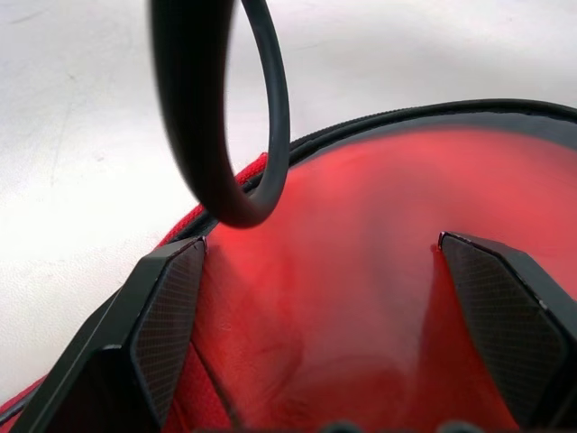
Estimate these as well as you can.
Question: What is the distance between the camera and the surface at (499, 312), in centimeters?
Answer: Approximately 7.4 cm.

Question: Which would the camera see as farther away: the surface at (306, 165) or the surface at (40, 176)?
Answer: The surface at (40, 176).

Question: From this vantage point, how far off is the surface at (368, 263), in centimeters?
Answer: Approximately 10.2 cm.

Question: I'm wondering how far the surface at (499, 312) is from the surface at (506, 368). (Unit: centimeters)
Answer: Approximately 1.1 cm.

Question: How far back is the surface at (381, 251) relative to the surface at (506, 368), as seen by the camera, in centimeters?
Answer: Approximately 3.2 cm.

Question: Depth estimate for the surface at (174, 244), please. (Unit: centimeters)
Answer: Approximately 8.7 cm.

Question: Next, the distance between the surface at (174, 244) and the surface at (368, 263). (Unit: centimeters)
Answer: Approximately 5.3 cm.

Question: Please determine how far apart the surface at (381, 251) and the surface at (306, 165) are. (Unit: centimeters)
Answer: Approximately 3.5 cm.

